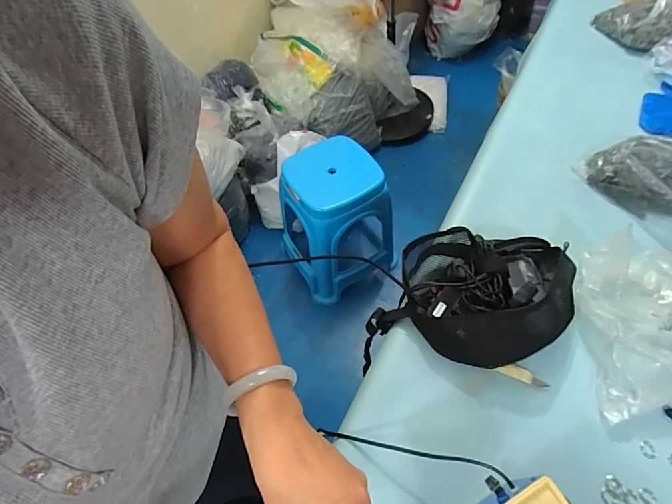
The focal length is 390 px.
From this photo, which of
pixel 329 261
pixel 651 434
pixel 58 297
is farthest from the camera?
pixel 329 261

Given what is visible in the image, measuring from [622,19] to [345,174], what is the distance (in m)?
0.774

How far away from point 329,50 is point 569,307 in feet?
4.296

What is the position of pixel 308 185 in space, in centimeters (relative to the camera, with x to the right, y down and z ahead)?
(-8.2, -19.8, 115.6)

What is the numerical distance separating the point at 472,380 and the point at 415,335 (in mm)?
100

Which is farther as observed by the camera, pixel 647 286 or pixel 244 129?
pixel 244 129

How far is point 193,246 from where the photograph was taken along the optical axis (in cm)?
32.6

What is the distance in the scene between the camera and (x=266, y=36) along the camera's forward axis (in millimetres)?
1446

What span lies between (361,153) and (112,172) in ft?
3.432

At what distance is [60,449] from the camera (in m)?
0.198

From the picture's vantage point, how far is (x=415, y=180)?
1.741m

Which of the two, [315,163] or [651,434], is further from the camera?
[315,163]

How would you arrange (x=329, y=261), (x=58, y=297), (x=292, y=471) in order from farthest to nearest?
(x=329, y=261), (x=292, y=471), (x=58, y=297)

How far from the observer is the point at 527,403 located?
1.760 feet

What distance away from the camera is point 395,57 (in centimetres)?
152.6

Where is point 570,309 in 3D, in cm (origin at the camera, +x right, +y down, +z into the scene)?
(34.9, 8.5, 57.7)

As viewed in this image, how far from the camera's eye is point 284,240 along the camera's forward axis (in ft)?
4.747

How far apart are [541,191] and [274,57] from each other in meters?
1.140

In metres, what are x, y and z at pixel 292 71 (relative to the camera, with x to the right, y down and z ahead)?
(-0.168, -0.693, 1.491)

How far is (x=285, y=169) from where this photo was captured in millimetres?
1176

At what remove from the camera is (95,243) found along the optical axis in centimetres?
19.4

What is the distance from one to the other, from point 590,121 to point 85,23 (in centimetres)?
96.2

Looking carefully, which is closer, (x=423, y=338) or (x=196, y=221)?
(x=196, y=221)
